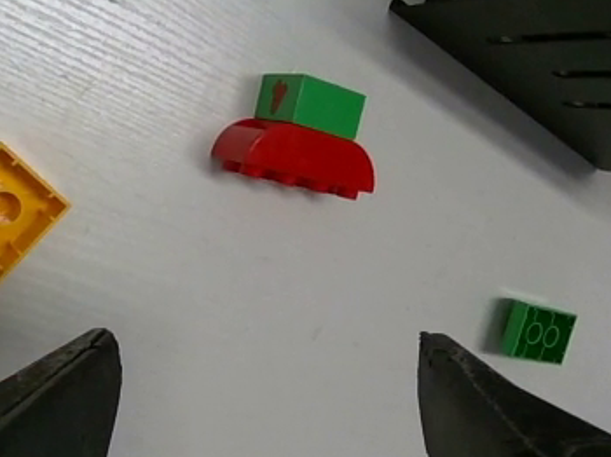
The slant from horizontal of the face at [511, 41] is 89°.
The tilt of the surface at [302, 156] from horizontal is 1°.
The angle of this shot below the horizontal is 56°.
